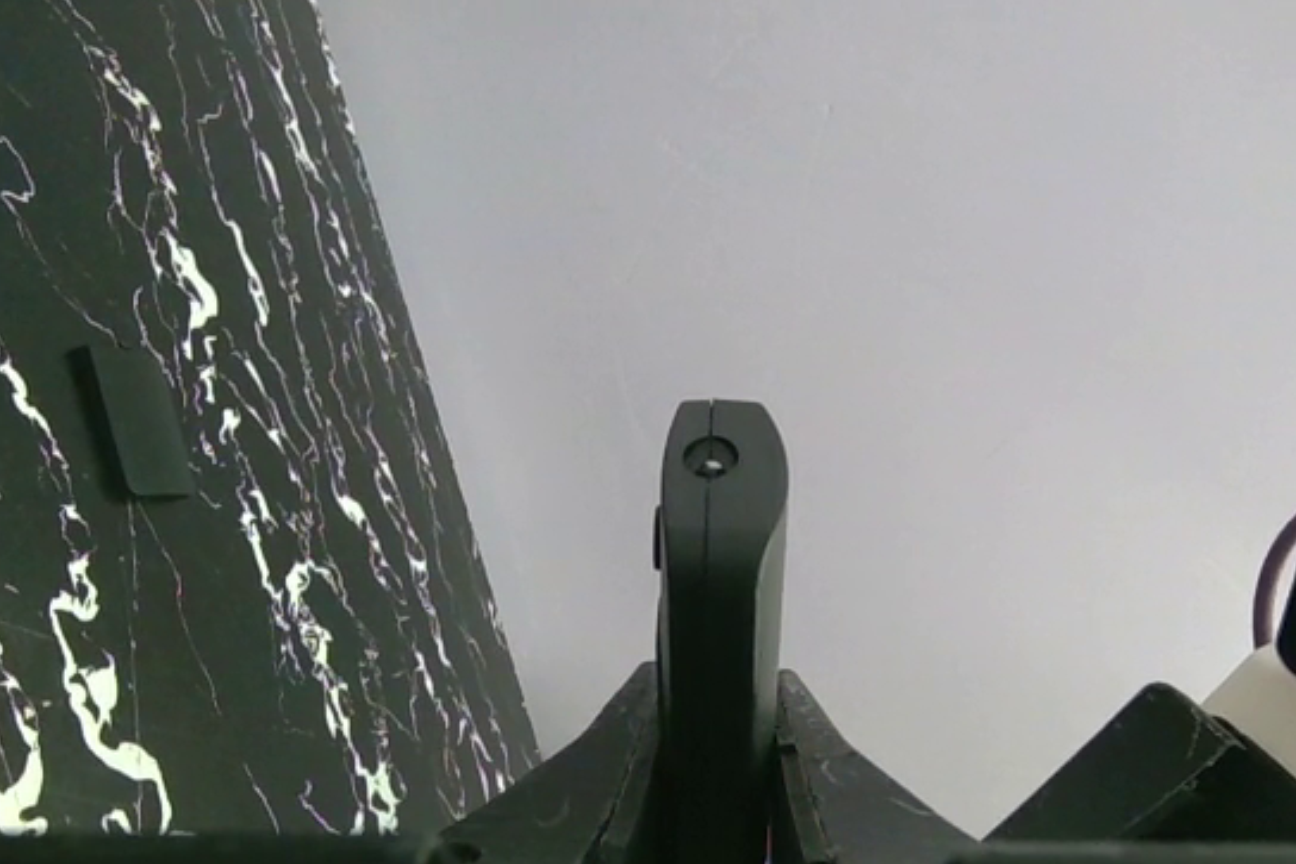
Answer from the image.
object length the small dark rectangle @ (129,374): 5.8 centimetres
